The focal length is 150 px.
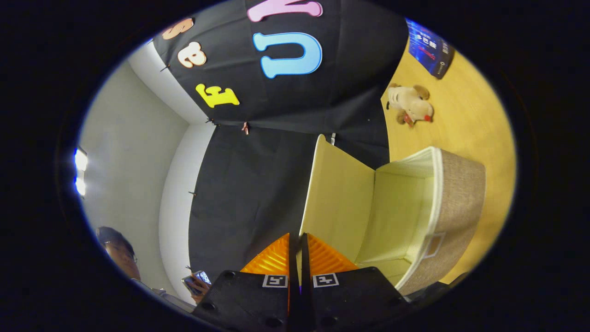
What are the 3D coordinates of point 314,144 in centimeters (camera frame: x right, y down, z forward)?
(10.7, -22.3, 104.9)

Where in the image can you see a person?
(121,253)

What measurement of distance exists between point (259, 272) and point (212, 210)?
1217 mm

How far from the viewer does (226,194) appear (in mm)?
1078

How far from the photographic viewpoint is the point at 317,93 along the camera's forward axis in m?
0.757

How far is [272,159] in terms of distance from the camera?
109.6cm

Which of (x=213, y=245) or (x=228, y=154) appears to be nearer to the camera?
(x=213, y=245)

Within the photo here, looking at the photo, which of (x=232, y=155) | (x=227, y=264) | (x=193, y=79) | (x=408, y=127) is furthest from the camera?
(x=232, y=155)

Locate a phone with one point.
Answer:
(197,280)

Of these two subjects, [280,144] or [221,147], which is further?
[221,147]

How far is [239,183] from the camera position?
3.574ft

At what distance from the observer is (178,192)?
4.870 feet

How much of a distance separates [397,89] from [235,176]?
1183 millimetres

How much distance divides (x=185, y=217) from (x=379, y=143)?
6.891ft

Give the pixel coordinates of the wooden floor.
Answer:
(465,115)

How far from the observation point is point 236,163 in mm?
1161

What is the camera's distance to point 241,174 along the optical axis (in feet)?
3.656

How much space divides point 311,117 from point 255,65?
56.1 cm

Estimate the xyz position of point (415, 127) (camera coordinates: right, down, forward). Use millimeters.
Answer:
(373, -162, 357)

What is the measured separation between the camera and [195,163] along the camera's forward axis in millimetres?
1555

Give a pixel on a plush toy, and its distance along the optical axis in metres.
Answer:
(410, 105), 0.293 metres
